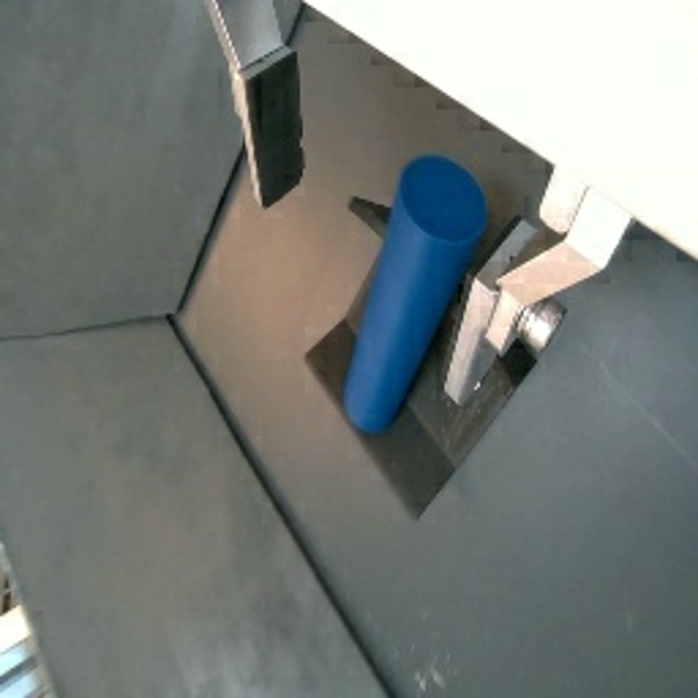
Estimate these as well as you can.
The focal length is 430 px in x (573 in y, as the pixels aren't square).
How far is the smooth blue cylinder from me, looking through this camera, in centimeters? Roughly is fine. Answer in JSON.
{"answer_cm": 18}

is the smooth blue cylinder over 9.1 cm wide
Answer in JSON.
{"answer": false}

